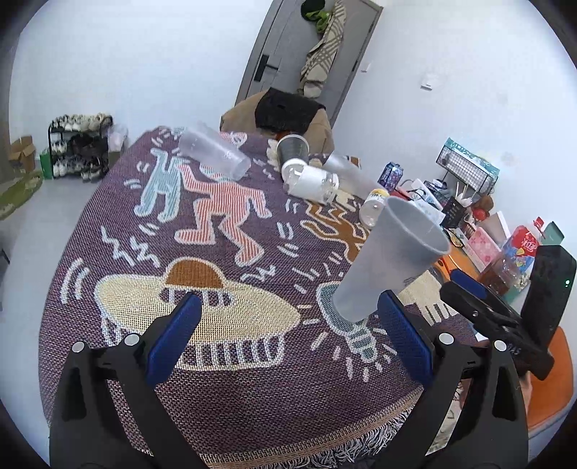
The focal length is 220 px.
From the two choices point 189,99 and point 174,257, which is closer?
point 174,257

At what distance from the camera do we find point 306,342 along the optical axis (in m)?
0.224

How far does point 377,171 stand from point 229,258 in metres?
1.371

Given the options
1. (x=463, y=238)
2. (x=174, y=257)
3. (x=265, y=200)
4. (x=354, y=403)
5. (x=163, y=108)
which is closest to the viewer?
(x=354, y=403)

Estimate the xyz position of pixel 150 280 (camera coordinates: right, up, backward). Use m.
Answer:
(-0.156, -0.056, -0.211)

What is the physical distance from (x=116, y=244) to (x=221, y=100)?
5.452 feet

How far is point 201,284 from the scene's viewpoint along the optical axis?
0.768 ft

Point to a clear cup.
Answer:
(213, 155)

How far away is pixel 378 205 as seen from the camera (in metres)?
0.448

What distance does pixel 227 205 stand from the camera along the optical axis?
365mm

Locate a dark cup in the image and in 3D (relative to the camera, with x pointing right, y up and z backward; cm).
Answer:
[294,148], at (1.4, 20.5, -52.3)

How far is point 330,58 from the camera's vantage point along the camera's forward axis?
1311 millimetres

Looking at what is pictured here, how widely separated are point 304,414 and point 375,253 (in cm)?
17.4

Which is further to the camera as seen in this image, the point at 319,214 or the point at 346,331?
the point at 319,214

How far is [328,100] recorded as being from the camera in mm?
1689

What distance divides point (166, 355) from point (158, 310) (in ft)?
0.491

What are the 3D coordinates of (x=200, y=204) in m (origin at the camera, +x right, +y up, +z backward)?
(-0.146, 0.045, -0.344)

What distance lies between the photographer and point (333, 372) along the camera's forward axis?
0.202m

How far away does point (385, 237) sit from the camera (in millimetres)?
191
